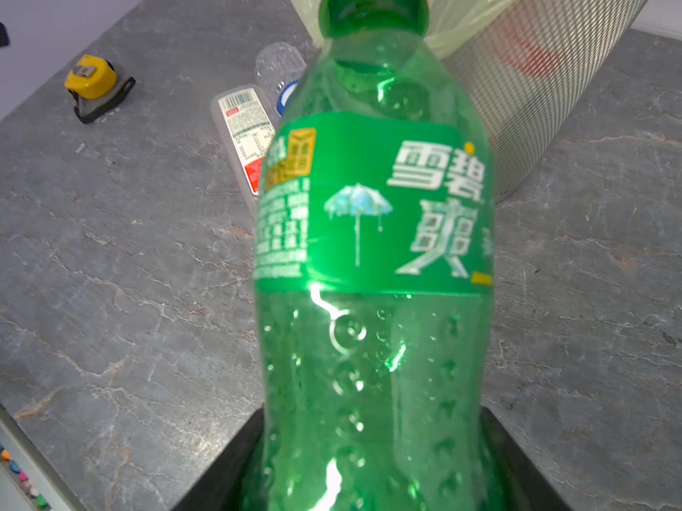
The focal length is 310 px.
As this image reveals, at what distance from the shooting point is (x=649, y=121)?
0.312 m

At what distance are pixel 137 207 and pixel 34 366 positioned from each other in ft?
0.579

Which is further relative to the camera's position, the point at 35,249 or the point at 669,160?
the point at 35,249

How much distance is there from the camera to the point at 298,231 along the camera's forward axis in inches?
2.73

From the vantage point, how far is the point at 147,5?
1.857 feet

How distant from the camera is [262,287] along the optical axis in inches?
2.98

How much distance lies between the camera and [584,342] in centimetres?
24.8

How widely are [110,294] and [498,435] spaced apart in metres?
0.394

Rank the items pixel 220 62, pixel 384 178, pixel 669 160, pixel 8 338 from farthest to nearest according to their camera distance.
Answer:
pixel 220 62
pixel 8 338
pixel 669 160
pixel 384 178

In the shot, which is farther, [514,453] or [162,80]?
[162,80]

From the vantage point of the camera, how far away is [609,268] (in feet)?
0.872

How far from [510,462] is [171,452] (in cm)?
29.9

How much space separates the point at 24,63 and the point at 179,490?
2.094 feet

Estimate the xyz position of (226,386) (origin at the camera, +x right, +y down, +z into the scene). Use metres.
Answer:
(-0.101, 0.110, 0.293)

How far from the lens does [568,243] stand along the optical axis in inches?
11.04

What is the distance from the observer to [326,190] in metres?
0.068

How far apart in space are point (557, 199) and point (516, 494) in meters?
0.311

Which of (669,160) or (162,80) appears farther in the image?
(162,80)

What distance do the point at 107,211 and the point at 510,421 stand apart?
1.560ft

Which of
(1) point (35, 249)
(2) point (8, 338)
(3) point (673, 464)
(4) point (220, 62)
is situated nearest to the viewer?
(3) point (673, 464)

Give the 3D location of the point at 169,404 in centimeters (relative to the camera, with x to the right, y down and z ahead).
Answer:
(-15.2, 12.5, 29.7)

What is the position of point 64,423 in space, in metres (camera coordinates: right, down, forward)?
(-0.250, 0.142, 0.310)

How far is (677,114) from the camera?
309 millimetres
